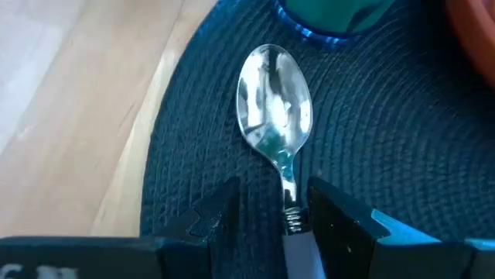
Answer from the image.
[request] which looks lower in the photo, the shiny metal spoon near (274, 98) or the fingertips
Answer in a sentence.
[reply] In the photo, the fingertips appear lower than the shiny metal spoon near (274, 98).
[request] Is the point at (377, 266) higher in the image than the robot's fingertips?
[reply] No.
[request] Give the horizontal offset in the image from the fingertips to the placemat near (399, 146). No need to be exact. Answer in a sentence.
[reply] Seen from the wrist camera, the placemat near (399, 146) is offset from the fingertips by 6 cm right.
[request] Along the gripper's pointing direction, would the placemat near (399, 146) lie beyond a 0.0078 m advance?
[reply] yes
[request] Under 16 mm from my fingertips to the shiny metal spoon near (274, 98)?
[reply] no
